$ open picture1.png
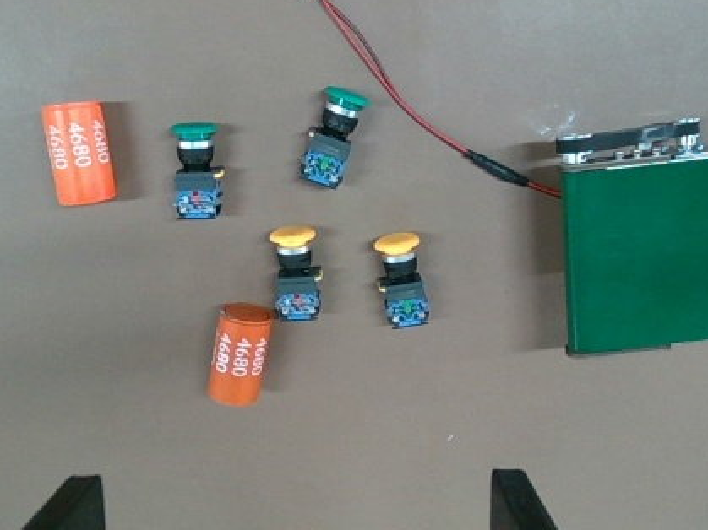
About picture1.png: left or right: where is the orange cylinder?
left

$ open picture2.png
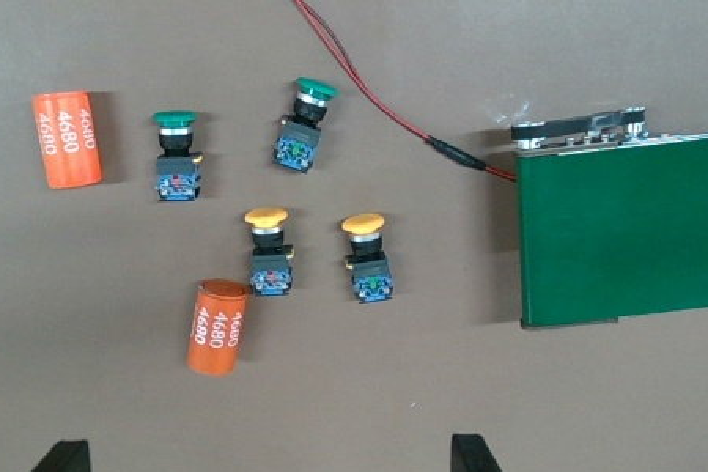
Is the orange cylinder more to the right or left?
left

